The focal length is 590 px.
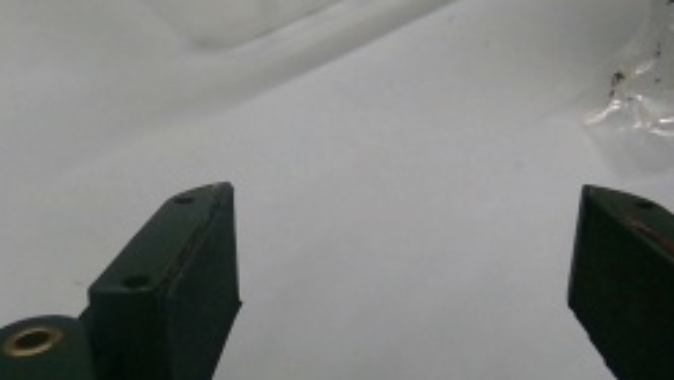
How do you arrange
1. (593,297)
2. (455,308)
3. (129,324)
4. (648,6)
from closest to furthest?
(129,324) → (593,297) → (455,308) → (648,6)

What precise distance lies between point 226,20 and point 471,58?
0.10m

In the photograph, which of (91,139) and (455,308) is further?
(91,139)

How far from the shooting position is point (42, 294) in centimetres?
17.0

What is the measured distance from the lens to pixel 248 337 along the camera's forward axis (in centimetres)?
16.1

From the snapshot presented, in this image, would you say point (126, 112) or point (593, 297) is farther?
point (126, 112)

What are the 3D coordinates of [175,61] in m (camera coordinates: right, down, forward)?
(-0.066, -0.053, 0.241)

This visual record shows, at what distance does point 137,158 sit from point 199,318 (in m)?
0.14

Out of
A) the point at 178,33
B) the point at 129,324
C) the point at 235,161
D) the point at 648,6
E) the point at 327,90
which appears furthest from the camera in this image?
the point at 648,6

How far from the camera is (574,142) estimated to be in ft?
0.70

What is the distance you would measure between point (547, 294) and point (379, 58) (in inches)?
4.74

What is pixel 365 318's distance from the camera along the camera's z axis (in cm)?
16.5

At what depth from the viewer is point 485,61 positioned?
0.797 ft

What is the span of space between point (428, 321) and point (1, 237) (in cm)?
13.3

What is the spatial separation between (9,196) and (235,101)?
8.3cm

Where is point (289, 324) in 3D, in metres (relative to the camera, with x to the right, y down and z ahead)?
(-0.013, 0.037, 0.163)

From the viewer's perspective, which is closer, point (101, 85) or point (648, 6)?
point (101, 85)

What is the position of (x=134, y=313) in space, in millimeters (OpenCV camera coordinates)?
(-24, 14, 69)

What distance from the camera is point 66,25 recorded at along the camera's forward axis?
25.6 centimetres

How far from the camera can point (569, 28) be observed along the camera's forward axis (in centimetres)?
26.0

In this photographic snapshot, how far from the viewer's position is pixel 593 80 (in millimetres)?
236

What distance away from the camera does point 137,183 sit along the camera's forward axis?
0.20 metres
